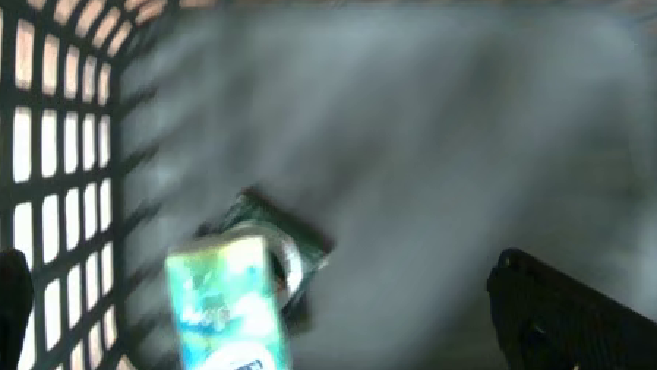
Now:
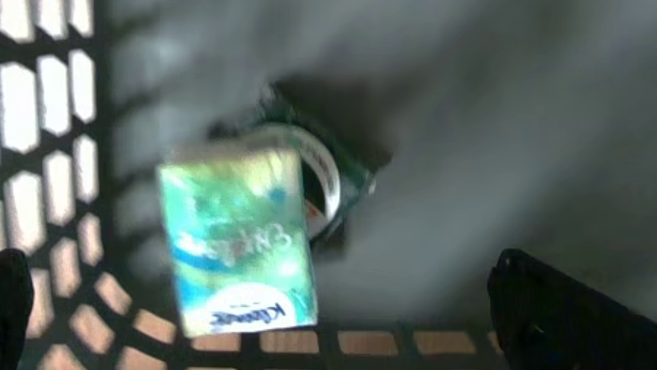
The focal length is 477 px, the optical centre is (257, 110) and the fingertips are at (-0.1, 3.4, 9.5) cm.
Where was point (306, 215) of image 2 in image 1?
[275, 288]
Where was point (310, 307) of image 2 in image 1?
[284, 361]
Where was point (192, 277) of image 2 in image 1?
[193, 341]
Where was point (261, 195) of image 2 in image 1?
[239, 271]
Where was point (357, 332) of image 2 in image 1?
out of view
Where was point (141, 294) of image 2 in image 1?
out of view
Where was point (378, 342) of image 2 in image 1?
out of view
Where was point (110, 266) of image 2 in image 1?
[125, 349]
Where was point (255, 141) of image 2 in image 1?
[232, 233]
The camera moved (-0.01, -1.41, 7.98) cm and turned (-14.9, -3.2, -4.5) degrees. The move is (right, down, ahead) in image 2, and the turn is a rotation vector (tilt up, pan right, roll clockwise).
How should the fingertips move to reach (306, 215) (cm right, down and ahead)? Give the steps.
Same point in image 1: (275, 288)
Lens distortion: small
Corrected for the turn = (275, 288) rotated by (14.9, 3.2, 4.5) degrees = (291, 159)
Shift in y = 159 - 215 = -56 px
Pixels from centre = 159 - 110 = 49 px
Depth = (focal length · move down - pixels from centre · move ahead) / shift = (477 · (-1.41) - 49 · 7.98) / (-56) = (-672.57 - 391.02) / (-56) = -1063.59 / (-56) = 19.0 cm
Right of the camera = (x - centre x) · depth / focal length = (306 - 257) · 19.0 / 477 = 2.0 cm
Down from the camera = (y - centre y) · depth / focal length = (215 - 110) · 19.0 / 477 = 4.2 cm
From the fingertips = (right, down, depth) - fingertips = (2.0, 4.2, 19.0) - (-0.1, 3.4, 9.5) = (2.1, 0.8, 9.5) cm
If I closed now, would that point be between the fingertips? no
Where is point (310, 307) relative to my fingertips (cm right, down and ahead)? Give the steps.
Same point in image 1: (284, 361)
Lens distortion: small
Corrected for the turn = (284, 361) rotated by (14.9, 3.2, 4.5) degrees = (294, 222)
Shift in y = 222 - 307 = -85 px
Pixels from centre = 222 - 110 = 112 px
Depth = (focal length · move down - pixels from centre · move ahead) / shift = (477 · (-1.41) - 112 · 7.98) / (-85) = (-672.57 - 893.76) / (-85) = -1566.33 / (-85) = 18.4 cm
Right of the camera = (x - centre x) · depth / focal length = (310 - 257) · 18.4 / 477 = 2.0 cm
Down from the camera = (y - centre y) · depth / focal length = (307 - 110) · 18.4 / 477 = 7.6 cm
From the fingertips = (right, down, depth) - fingertips = (2.0, 7.6, 18.4) - (-0.1, 3.4, 9.5) = (2.1, 4.2, 8.9) cm
If I closed now, would that point be between the fingertips? no
